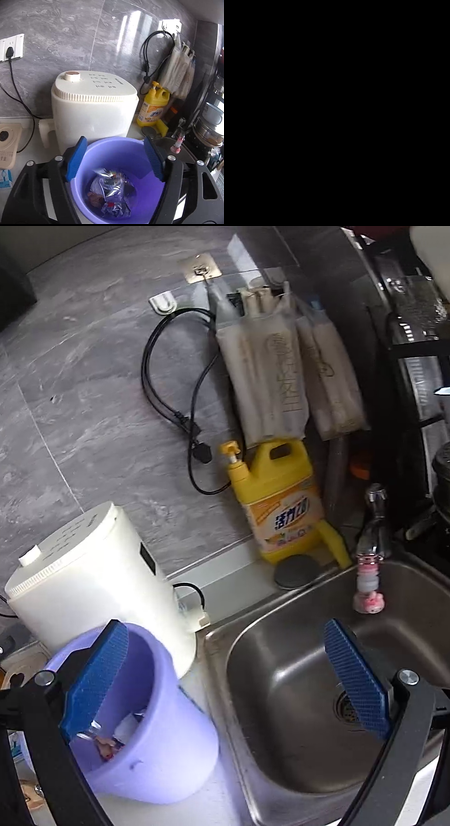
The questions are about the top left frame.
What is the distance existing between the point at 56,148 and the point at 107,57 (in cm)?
38.5

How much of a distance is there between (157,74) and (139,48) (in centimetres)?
16.6

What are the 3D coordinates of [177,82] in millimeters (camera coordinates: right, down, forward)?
(318, -144, 428)

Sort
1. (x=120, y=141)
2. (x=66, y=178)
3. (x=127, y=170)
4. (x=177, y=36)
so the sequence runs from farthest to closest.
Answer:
(x=177, y=36), (x=127, y=170), (x=120, y=141), (x=66, y=178)

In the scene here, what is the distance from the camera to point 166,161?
71 mm

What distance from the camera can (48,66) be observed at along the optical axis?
0.294 metres

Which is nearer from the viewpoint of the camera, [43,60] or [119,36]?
[43,60]

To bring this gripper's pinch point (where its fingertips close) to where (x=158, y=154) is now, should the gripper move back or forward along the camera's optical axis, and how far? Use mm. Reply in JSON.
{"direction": "back", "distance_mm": 51}

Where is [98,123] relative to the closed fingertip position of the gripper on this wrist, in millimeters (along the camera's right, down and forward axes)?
(-28, -11, 67)

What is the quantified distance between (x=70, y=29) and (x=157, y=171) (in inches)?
15.90

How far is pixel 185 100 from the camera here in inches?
20.27

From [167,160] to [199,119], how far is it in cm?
56.6

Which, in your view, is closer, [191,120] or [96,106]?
[96,106]

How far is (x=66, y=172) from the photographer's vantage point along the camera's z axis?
0.064m

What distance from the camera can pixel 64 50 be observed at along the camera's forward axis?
0.286m

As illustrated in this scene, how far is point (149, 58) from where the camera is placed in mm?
404

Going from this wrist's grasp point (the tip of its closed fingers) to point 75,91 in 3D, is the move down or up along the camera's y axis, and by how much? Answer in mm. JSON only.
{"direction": "up", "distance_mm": 69}

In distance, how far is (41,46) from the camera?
0.241 metres

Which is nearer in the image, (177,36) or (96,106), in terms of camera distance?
(96,106)

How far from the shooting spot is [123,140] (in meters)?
0.225

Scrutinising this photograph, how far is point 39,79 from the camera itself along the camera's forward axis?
30.4 centimetres

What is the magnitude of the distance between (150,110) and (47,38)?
1.705ft

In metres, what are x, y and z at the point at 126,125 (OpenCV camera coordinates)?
(0.033, 0.030, 0.244)

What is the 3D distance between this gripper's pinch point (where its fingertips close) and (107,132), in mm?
91

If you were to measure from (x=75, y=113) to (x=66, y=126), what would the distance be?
0.042 meters

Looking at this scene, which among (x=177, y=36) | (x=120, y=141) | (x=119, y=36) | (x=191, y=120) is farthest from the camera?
(x=191, y=120)

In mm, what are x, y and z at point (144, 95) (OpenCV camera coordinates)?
(162, -80, 501)
